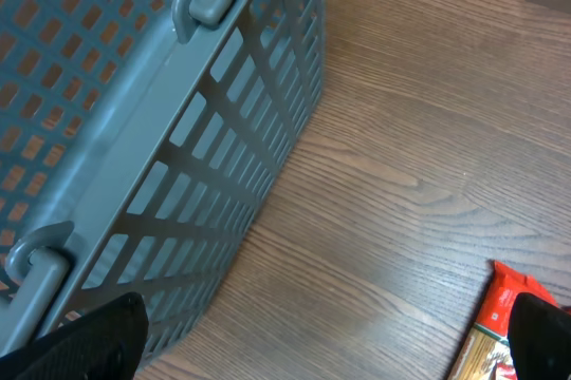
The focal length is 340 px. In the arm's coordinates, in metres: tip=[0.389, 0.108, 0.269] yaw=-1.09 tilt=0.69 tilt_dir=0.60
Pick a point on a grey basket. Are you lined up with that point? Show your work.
Grey basket: at (150, 98)
Where the gripper would land, going straight down: (346, 282)
Offset right in the picture ≈ -0.060 m
Offset up in the picture ≈ 0.069 m
Picture right, in the arm's axes = (cos(yaw), sin(yaw)) = (cos(-1.09), sin(-1.09)) = (0.462, -0.887)
Picture up, in the arm's axes = (-sin(yaw), cos(yaw)) = (0.887, 0.462)
Move = offset right × picture right + offset up × picture up = -0.060 × (0.462, -0.887) + 0.069 × (0.887, 0.462) = (0.033, 0.085) m
Target = tip + move = (0.389, 0.108) + (0.033, 0.085) = (0.422, 0.193) m
Distance to move = √(0.033² + 0.085²) = 0.091 m
Lined up (within 0.02 m)? 0.091 ≥ 0.02, so no
